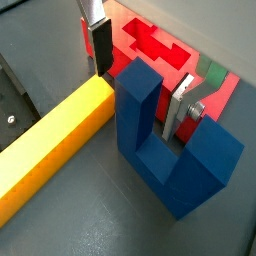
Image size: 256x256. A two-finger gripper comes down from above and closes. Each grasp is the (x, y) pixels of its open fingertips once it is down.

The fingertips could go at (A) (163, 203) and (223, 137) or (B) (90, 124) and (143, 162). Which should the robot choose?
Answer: A

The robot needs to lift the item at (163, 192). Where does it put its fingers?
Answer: [[182, 117], [185, 226]]

